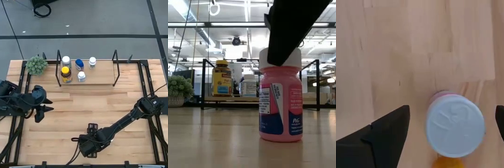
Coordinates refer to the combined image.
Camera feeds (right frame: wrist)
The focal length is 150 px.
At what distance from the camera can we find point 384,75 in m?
0.171

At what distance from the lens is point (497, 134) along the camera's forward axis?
16.2 centimetres

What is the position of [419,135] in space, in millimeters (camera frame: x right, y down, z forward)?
(0, 57, 170)

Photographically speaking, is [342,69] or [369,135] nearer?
[369,135]

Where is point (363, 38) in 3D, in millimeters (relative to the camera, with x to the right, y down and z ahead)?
(-60, -49, 171)

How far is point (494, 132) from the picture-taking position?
16.3 cm

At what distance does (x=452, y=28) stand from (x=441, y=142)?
122mm

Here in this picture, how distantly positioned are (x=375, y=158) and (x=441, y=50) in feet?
0.420

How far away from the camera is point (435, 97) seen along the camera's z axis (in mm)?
164

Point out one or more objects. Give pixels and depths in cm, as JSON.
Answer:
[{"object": "cap", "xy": [455, 128], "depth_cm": 9.0}]

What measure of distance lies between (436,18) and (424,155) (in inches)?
6.03

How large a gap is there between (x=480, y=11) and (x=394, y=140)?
157mm

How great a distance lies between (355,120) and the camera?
6.91 inches

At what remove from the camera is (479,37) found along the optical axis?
16.1 centimetres

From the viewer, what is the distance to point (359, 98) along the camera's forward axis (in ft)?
0.571

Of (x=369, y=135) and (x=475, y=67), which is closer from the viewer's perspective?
(x=369, y=135)

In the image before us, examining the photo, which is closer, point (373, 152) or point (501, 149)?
point (373, 152)

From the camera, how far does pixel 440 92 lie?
0.545 feet
